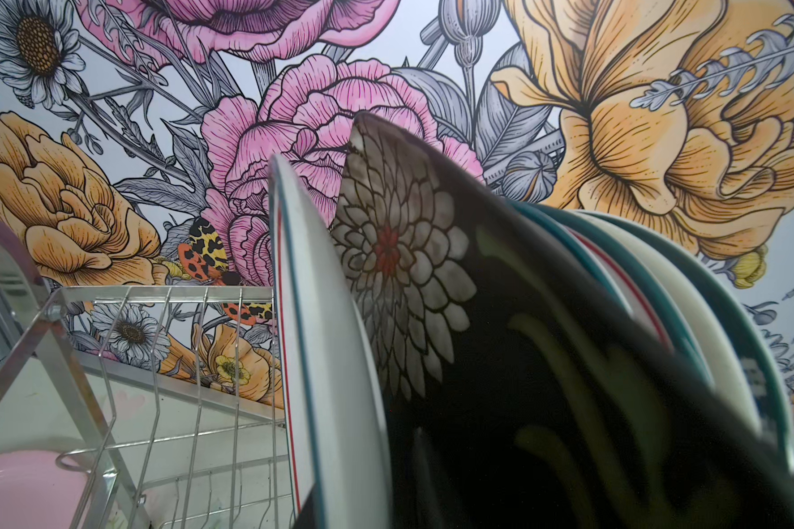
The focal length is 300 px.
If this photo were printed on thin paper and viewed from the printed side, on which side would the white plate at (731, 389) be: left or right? right
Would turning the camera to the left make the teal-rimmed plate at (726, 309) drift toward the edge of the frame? yes
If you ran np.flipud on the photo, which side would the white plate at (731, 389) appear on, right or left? right
